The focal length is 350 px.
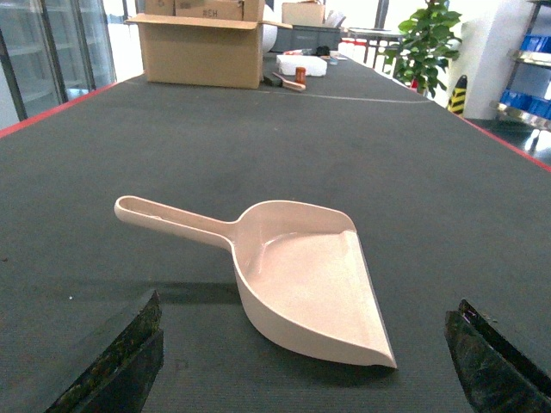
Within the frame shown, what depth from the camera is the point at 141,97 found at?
123.7 cm

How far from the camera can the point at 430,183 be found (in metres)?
0.684

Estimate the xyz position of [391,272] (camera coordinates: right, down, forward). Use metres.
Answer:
(0.134, 0.072, 0.433)

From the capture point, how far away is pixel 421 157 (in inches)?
32.21

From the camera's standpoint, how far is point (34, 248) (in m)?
0.442

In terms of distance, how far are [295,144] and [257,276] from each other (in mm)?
538

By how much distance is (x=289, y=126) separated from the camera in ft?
3.380

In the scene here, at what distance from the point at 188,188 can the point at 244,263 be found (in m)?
0.264

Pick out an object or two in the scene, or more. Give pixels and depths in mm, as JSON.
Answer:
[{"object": "tray", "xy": [296, 275], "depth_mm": 416}]

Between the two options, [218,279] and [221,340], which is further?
[218,279]

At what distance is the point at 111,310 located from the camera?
0.353 metres

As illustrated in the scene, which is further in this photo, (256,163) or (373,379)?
(256,163)

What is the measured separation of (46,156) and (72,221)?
34.3cm

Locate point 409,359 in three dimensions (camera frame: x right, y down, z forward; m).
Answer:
(0.116, 0.134, 0.319)

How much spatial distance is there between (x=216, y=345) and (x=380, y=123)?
3.015 feet

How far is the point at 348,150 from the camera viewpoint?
0.852 metres

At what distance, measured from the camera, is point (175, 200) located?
0.565 m
